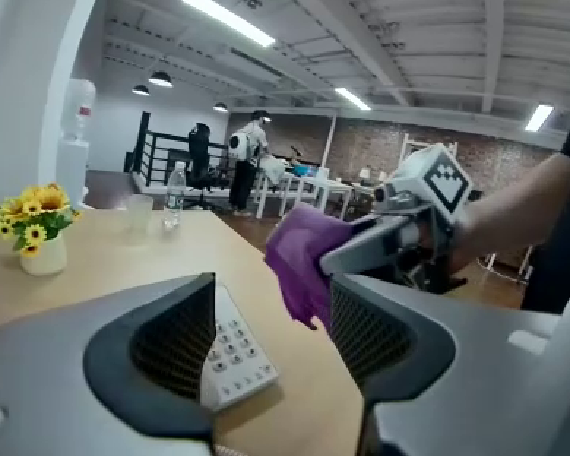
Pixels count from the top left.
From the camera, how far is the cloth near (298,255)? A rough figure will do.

22 centimetres

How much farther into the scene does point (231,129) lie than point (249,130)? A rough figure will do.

210 centimetres

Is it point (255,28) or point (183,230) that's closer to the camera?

Point (183,230)

